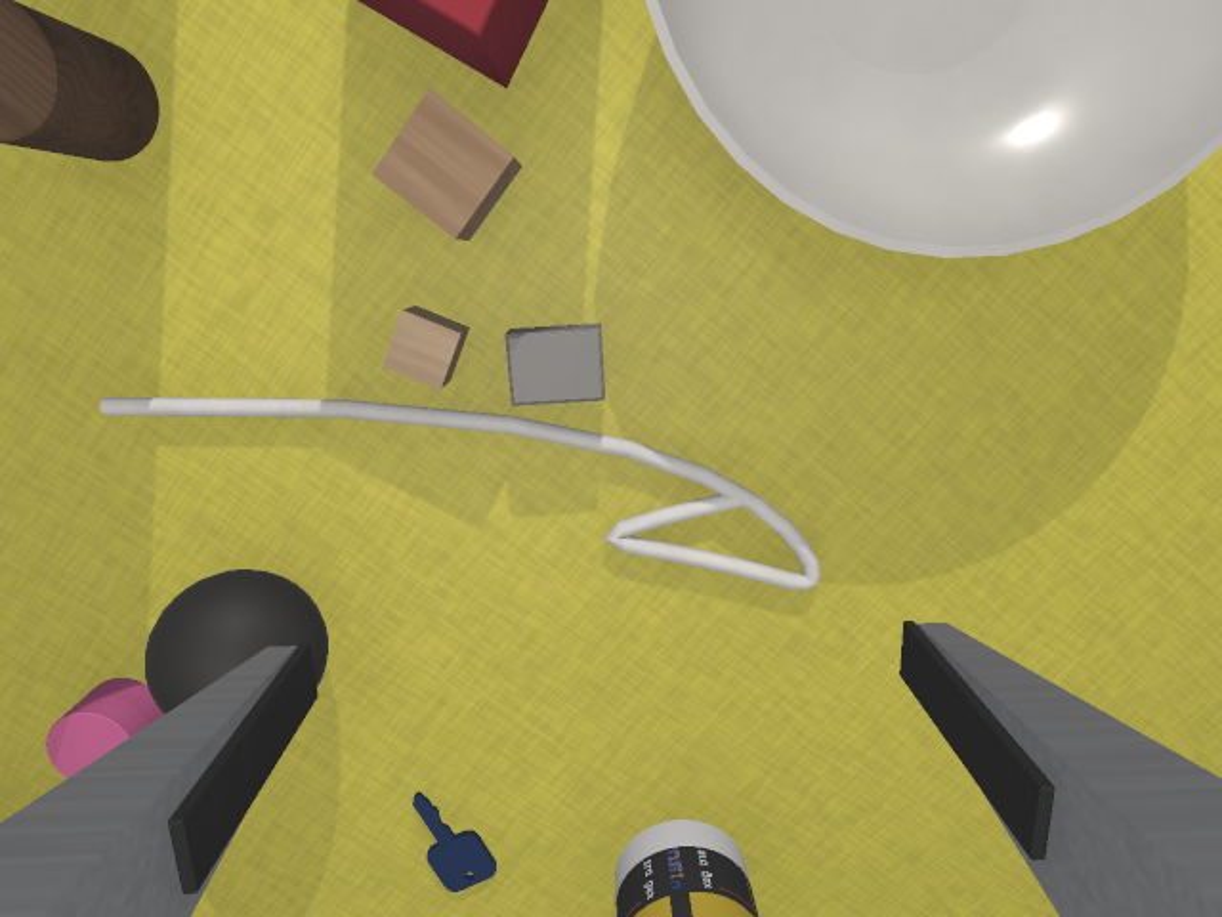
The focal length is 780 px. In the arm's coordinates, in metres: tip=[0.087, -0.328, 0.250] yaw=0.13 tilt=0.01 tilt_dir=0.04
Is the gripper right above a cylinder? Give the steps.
Cylinder: pixel (71, 90)
Going straight down, the gripper lands at: (597, 400)
Offset right in the picture: about -0.137 m
Offset up in the picture: about 0.098 m
Picture right, in the arm's axes = (cos(yaw), sin(yaw)) = (cos(0.13), sin(0.13)) = (0.992, 0.130)
Picture up, in the arm's axes = (-sin(yaw), cos(yaw)) = (-0.130, 0.992)
Move = offset right * picture right + offset up * picture up = -0.137 * (0.992, 0.130) + 0.098 * (-0.130, 0.992) = (-0.149, 0.079) m
Goal = tip + move = (0.087, -0.328) + (-0.149, 0.079) = (-0.062, -0.249) m
Distance to move = sqrt((-0.149)^2 + 0.079^2) = 0.169 m
Lined up (within 0.02 m)? 0.169 >= 0.02, so no
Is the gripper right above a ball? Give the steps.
Ball: pixel (228, 631)
Going straight down, the gripper lands at: (597, 400)
Offset right in the picture: about -0.118 m
Offset up in the picture: about -0.059 m
Picture right, in the arm's axes = (cos(yaw), sin(yaw)) = (cos(0.13), sin(0.13)) = (0.992, 0.130)
Picture up, in the arm's axes = (-sin(yaw), cos(yaw)) = (-0.130, 0.992)
Move = offset right * picture right + offset up * picture up = -0.118 * (0.992, 0.130) + (-0.059) * (-0.130, 0.992) = (-0.109, -0.074) m
Goal = tip + move = (0.087, -0.328) + (-0.109, -0.074) = (-0.022, -0.402) m
Distance to move = sqrt((-0.109)^2 + (-0.074)^2) = 0.132 m
Lined up (within 0.02 m)? 0.132 >= 0.02, so no
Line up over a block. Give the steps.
Block: pixel (556, 363)
Going straight down, the gripper lands at: (597, 400)
Offset right in the picture: about -0.013 m
Offset up in the picture: about 0.017 m
Picture right, in the arm's axes = (cos(yaw), sin(yaw)) = (cos(0.13), sin(0.13)) = (0.992, 0.130)
Picture up, in the arm's axes = (-sin(yaw), cos(yaw)) = (-0.130, 0.992)
Move = offset right * picture right + offset up * picture up = -0.013 * (0.992, 0.130) + 0.017 * (-0.130, 0.992) = (-0.015, 0.015) m
Goal = tip + move = (0.087, -0.328) + (-0.015, 0.015) = (0.072, -0.313) m
Distance to move = sqrt((-0.015)^2 + 0.015^2) = 0.021 m
Lined up before the move (within 0.02 m)? 0.021 >= 0.02, so no
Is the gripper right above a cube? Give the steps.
Cube: pixel (426, 346)
Going straight down, the gripper lands at: (597, 400)
Offset right in the picture: about -0.054 m
Offset up in the picture: about 0.023 m
Picture right, in the arm's axes = (cos(yaw), sin(yaw)) = (cos(0.13), sin(0.13)) = (0.992, 0.130)
Picture up, in the arm's axes = (-sin(yaw), cos(yaw)) = (-0.130, 0.992)
Move = offset right * picture right + offset up * picture up = -0.054 * (0.992, 0.130) + 0.023 * (-0.130, 0.992) = (-0.057, 0.016) m
Goal = tip + move = (0.087, -0.328) + (-0.057, 0.016) = (0.030, -0.312) m
Distance to move = sqrt((-0.057)^2 + 0.016^2) = 0.059 m
Lined up (within 0.02 m)? 0.059 >= 0.02, so no
